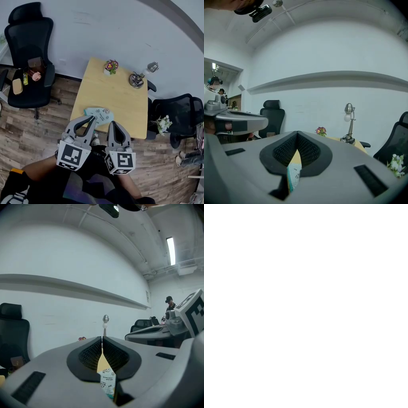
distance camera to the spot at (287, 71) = 33.2 inches.
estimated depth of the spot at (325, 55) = 27.2 inches.
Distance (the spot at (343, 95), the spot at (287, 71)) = 35.3 inches.
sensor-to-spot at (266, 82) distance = 38.2 inches.
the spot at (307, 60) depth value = 29.9 inches.
